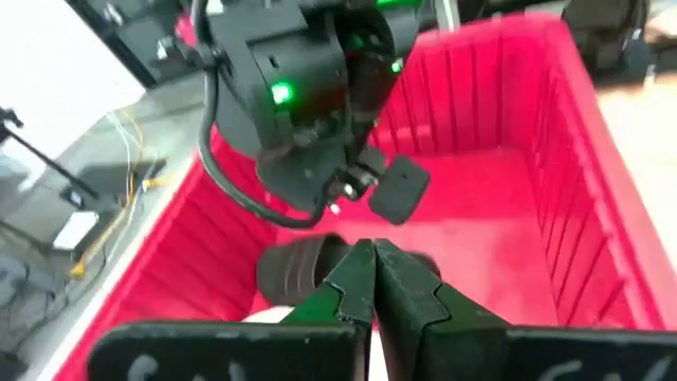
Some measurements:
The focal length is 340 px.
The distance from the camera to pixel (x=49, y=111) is 3.955 m.
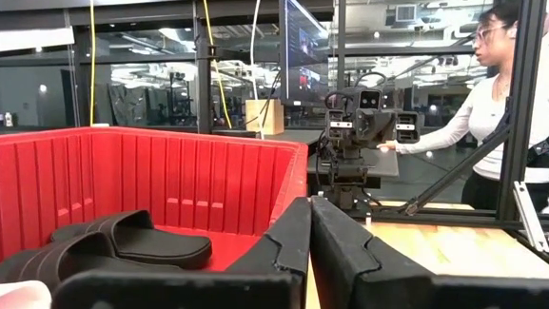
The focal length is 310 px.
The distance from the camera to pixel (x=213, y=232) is 0.651 m.
